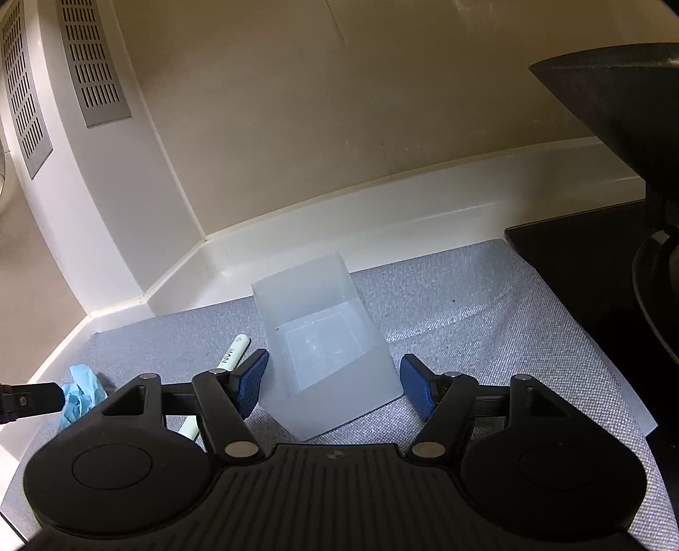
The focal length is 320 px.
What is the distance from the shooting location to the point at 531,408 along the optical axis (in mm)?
77

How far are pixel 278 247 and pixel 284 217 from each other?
1.60 inches

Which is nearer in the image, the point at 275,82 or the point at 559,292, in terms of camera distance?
the point at 559,292

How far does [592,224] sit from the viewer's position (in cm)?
20.5

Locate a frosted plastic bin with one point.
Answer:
[326,351]

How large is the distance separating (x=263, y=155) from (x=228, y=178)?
0.056m

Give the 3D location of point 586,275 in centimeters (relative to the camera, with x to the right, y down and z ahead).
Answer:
(16.2, -0.8, 16.1)

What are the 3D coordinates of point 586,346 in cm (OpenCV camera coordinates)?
(10.7, 2.5, 10.4)

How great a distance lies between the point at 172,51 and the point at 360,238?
1.154ft

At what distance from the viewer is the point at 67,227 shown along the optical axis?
0.894 feet

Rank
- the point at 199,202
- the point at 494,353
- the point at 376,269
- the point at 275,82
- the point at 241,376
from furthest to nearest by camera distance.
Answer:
the point at 199,202
the point at 275,82
the point at 376,269
the point at 494,353
the point at 241,376

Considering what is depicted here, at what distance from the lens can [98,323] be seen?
0.330 metres

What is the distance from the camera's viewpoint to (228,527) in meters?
0.036

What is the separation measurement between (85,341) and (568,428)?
1.555 ft

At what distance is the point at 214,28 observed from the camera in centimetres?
26.5

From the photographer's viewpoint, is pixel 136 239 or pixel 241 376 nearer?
pixel 241 376

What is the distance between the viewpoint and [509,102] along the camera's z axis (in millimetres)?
272

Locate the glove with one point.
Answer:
(80, 392)

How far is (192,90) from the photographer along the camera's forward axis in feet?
1.020
